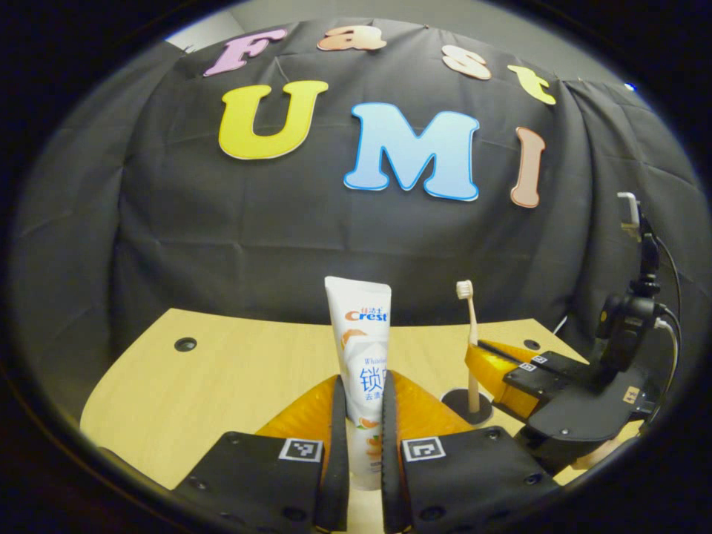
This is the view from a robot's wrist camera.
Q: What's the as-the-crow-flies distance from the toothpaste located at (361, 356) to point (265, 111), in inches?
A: 32.7 in
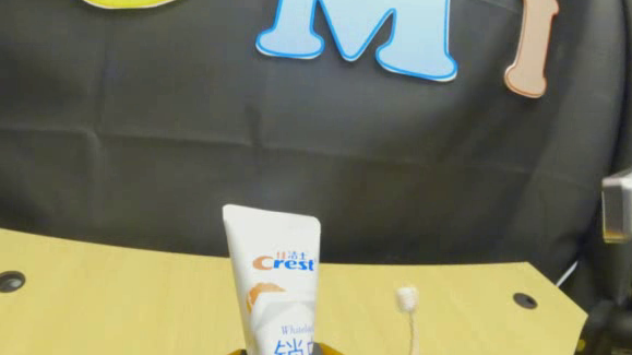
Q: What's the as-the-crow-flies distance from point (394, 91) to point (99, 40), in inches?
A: 25.2 in
